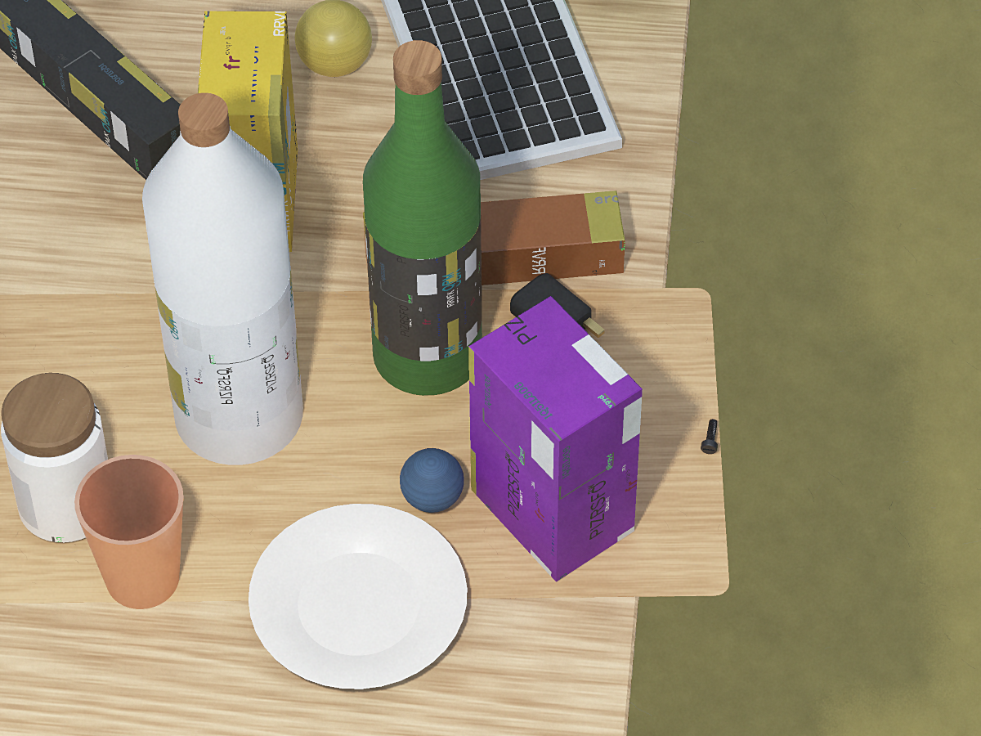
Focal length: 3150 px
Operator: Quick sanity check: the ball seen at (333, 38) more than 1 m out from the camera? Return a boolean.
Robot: true
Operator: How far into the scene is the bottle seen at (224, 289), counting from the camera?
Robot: 1.97 m
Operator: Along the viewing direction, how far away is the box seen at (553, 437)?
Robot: 1.94 m
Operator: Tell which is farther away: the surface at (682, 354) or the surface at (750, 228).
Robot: the surface at (750, 228)
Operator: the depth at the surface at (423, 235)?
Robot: 2.02 m
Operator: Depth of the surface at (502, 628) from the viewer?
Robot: 2.05 m
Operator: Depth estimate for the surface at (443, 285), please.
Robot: 2.06 m
